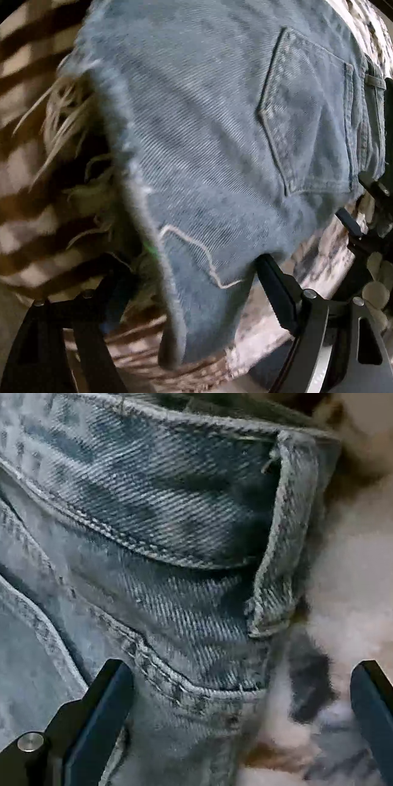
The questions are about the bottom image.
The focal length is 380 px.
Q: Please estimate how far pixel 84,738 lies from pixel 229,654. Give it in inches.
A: Approximately 1.9 in
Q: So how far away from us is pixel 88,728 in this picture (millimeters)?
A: Approximately 84 mm
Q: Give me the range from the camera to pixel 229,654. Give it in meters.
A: Approximately 0.107 m
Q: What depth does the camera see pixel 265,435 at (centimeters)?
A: Approximately 7.9 cm
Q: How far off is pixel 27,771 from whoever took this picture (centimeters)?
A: Approximately 6.5 cm
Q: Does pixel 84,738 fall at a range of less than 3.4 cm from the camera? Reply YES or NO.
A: NO
